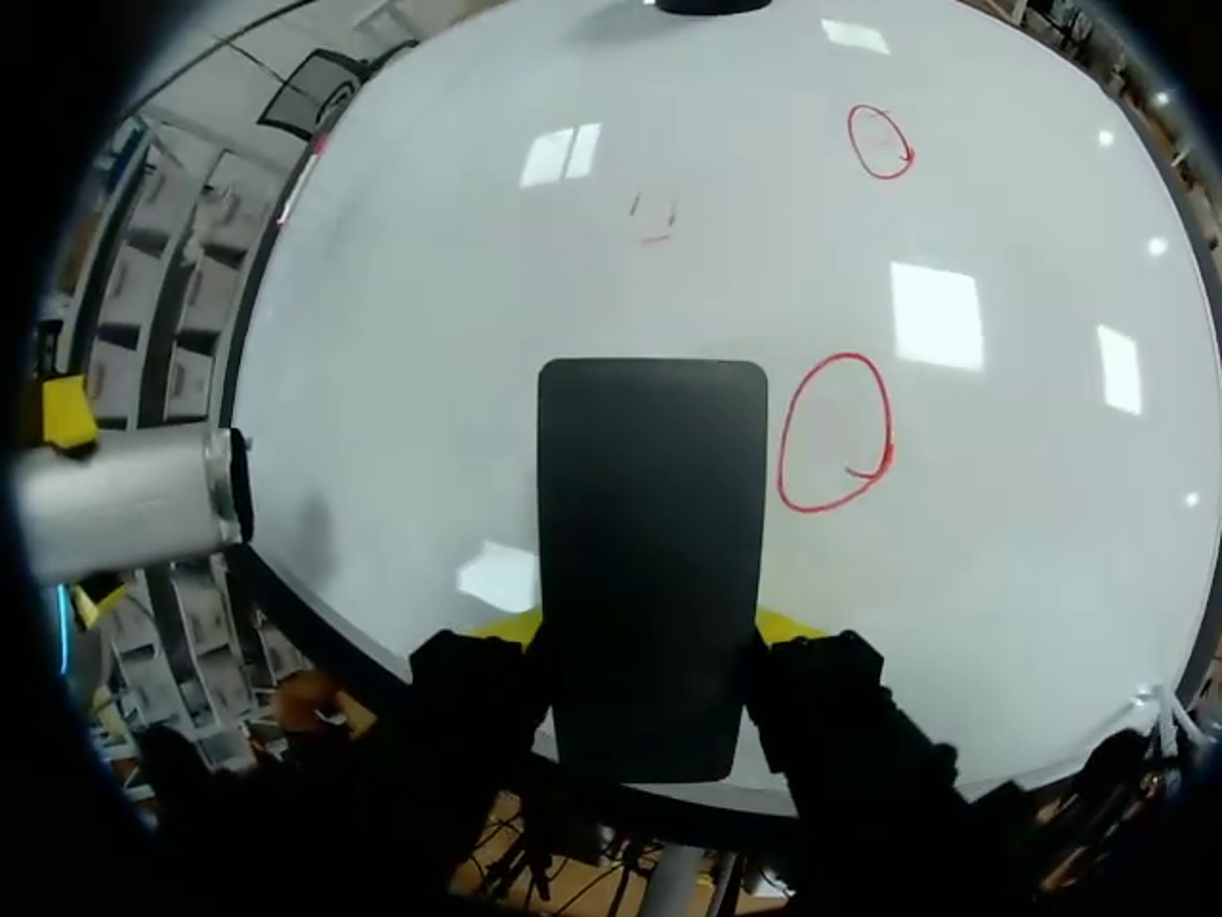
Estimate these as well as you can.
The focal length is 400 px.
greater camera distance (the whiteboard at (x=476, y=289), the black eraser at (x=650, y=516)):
whiteboard
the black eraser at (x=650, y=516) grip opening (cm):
4.8
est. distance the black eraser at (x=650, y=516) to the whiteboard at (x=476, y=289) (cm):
13.8
